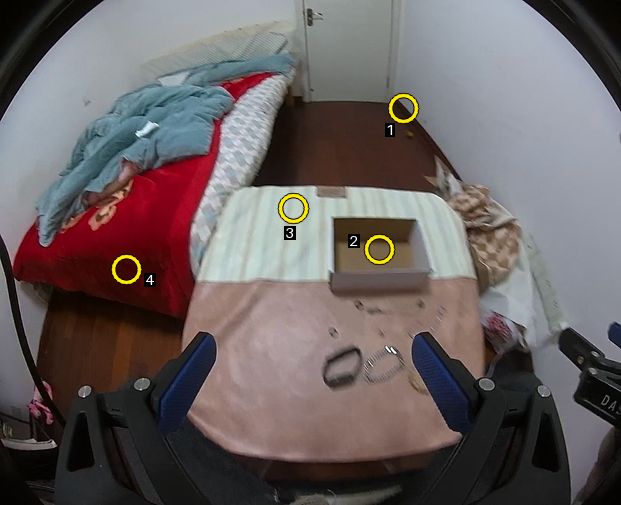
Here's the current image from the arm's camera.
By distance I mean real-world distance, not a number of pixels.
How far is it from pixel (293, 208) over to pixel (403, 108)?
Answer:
Roughly 2.080 meters in a straight line.
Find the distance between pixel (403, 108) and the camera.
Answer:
About 1.817 meters from the camera.
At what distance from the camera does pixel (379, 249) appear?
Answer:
0.478 meters.
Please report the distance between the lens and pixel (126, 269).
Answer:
It's 0.526 meters away.
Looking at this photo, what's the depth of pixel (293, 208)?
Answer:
It's 0.554 meters away.
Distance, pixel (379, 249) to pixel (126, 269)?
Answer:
They're about 0.672 meters apart.
